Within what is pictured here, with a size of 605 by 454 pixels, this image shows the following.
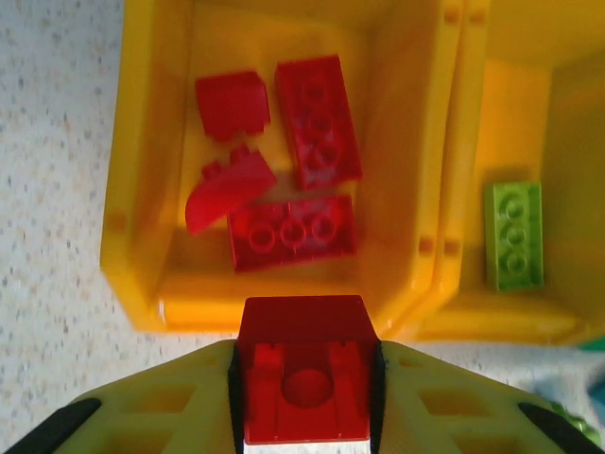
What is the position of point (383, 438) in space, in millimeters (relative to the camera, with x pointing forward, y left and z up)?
(80, -18, -47)

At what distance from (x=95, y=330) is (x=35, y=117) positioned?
4.53 inches

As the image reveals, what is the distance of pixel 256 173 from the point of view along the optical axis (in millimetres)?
173

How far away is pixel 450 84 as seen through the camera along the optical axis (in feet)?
0.46

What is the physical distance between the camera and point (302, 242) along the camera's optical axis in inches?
7.45

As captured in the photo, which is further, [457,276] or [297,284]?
[297,284]

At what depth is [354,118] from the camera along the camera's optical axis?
21.0 centimetres

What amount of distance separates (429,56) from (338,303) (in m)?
0.10

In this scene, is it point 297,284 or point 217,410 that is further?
point 297,284

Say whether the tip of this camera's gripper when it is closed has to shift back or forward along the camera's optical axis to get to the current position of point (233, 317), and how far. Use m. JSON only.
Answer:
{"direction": "forward", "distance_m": 0.076}

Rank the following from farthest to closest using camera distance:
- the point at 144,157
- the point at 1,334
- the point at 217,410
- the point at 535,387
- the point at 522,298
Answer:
the point at 535,387
the point at 522,298
the point at 1,334
the point at 144,157
the point at 217,410

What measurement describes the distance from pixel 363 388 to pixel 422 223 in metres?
0.07

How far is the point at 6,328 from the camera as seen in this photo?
190 mm

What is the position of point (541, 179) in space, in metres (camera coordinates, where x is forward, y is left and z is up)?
(0.232, -0.152, 0.030)

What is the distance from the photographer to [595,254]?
0.636 ft

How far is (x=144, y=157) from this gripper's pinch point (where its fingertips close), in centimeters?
8.8

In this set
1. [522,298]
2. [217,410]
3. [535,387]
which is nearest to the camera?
[217,410]

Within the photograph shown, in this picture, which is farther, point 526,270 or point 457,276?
point 526,270

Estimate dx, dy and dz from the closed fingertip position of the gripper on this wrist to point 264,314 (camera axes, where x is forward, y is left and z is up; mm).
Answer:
(4, 11, 11)

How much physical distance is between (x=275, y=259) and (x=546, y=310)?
153 mm

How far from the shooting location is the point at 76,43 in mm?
187

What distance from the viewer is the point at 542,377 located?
0.25 m

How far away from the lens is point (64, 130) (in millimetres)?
188

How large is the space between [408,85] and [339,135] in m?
0.04

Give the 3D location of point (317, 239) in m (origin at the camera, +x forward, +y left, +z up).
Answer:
(0.191, -0.008, -0.007)

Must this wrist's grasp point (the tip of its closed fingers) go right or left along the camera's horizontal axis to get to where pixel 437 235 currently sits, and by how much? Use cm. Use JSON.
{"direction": "right", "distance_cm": 5.1}

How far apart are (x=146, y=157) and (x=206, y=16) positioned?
0.353 ft
